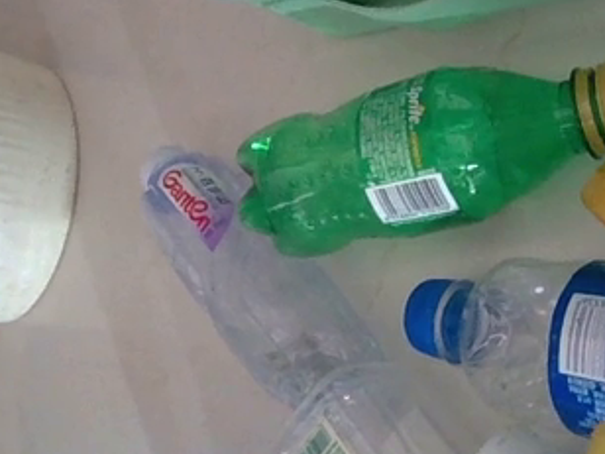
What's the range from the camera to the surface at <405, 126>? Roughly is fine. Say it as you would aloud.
two hundred eighty millimetres
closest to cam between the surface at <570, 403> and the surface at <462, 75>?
the surface at <570, 403>
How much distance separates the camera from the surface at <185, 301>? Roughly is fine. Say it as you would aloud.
four hundred fifty-eight millimetres
